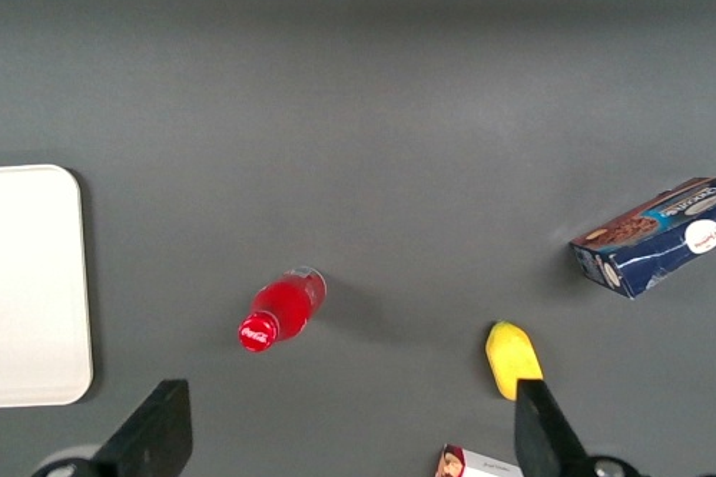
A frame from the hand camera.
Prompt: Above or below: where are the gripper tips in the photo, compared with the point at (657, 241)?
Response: In the photo, the gripper tips are below the point at (657, 241).

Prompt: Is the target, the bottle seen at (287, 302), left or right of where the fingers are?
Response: That's left.

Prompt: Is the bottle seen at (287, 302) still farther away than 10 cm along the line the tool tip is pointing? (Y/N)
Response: Y

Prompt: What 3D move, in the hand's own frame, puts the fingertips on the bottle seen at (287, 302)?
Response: Move 7.1 cm left, 7.1 cm down and 29.8 cm forward.

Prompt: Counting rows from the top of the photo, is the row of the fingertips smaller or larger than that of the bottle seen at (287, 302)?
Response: The row number is larger for the fingertips.

